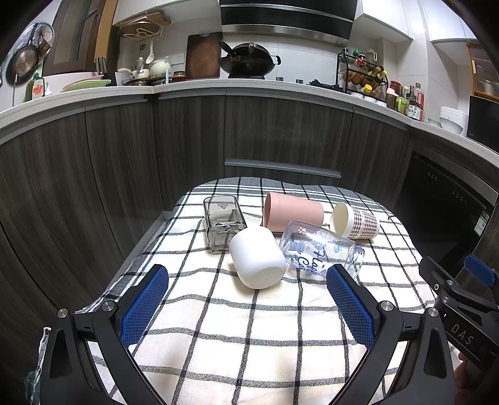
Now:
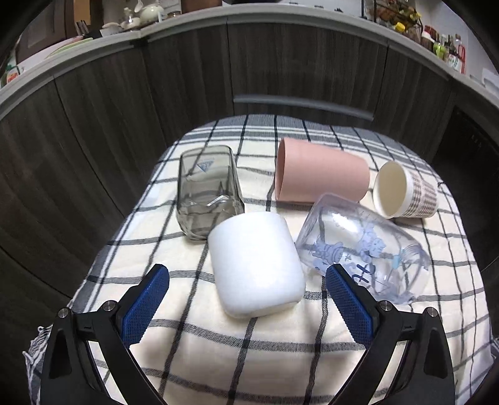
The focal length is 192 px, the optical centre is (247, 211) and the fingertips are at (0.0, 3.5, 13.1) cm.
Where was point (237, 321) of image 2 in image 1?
[246, 294]
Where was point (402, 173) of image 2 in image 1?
[346, 208]
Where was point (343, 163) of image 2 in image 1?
[305, 206]
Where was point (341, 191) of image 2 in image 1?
[304, 220]
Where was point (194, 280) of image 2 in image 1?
[215, 273]
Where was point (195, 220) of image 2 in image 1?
[214, 239]
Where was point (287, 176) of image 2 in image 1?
[271, 215]
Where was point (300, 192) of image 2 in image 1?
[279, 226]
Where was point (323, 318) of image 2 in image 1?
[300, 292]
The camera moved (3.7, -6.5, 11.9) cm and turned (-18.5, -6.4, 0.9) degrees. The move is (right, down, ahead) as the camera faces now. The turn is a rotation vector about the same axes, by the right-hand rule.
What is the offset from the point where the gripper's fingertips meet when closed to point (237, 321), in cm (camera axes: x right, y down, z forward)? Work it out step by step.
Match in image 1: (246, 294)
Lens distortion: large, but it mostly cancels out here
Corrected for the turn = (246, 294) rotated by (18.5, 6.4, -0.9) degrees = (268, 227)
Shift in y = 227 − 321 = -94 px
Pixels from centre = 227 − 211 = 16 px
Depth = (focal length × move down − pixels from centre × move ahead) / shift = (192 × (-6.5) − 16 × 11.9) / (-94) = (-1248 − 190.4) / (-94) = -1438.4 / (-94) = 15.3 cm
Right of the camera ≈ -0.9 cm
Down from the camera ≈ 10.0 cm
Offset = (right, down, depth) − fingertips = (-0.9, 10.0, 15.3) − (0.0, 3.5, 13.1) = (-0.9, 6.5, 2.2) cm
Would closing now pinch that exact spot? no
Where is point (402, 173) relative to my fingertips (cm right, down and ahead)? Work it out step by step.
Match in image 1: (346, 208)
Lens distortion: too large to triangulate
Estimated depth ≈ 16.8 cm
Right of the camera ≈ 18.3 cm
Down from the camera ≈ -4.5 cm
Offset = (right, down, depth) − fingertips = (18.3, -4.5, 16.8) − (0.0, 3.5, 13.1) = (18.3, -8.0, 3.7) cm
Would closing now pinch that exact spot? no
